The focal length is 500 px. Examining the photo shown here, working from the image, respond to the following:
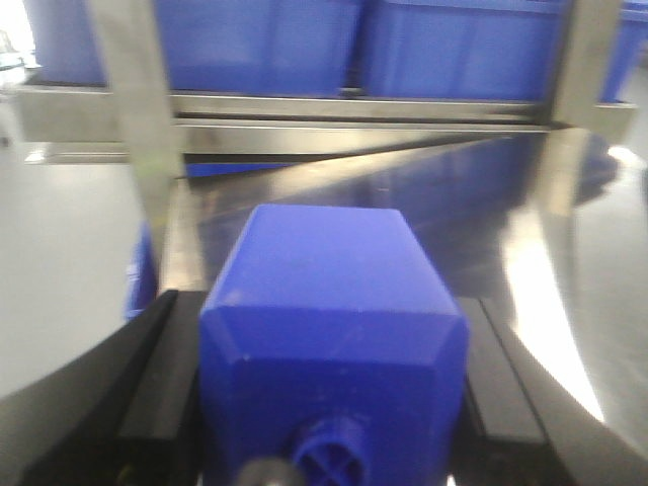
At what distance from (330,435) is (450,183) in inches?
22.40

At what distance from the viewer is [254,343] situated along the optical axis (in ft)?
0.242

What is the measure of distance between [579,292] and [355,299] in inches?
16.20

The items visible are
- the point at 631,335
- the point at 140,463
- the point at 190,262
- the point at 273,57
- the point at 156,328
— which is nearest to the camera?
the point at 140,463

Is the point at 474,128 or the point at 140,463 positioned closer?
the point at 140,463

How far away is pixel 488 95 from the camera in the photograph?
77.0 cm

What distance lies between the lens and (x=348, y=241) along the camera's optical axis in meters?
0.108

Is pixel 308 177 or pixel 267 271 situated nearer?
pixel 267 271

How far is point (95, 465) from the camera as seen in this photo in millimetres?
67

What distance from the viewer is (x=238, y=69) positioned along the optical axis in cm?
71.6

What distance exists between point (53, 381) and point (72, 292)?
1595 millimetres

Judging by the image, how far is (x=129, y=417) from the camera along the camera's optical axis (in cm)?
7.5

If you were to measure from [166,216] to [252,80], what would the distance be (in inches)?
9.22

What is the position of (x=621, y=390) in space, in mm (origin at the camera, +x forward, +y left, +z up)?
(335, -206, -113)

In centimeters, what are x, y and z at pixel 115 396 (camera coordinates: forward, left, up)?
(7.4, 2.8, -2.6)

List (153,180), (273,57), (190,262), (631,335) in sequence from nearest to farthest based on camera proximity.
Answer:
(631,335) → (190,262) → (153,180) → (273,57)

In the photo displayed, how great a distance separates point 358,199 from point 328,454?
517 millimetres

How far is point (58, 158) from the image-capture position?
0.656 m

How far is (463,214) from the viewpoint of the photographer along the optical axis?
548 millimetres

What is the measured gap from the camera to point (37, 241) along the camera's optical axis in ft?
5.705

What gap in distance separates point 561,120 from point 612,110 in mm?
106

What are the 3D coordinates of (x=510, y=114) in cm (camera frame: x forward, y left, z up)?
(76.4, -30.2, 16.0)

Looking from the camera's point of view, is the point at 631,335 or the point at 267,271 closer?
the point at 267,271
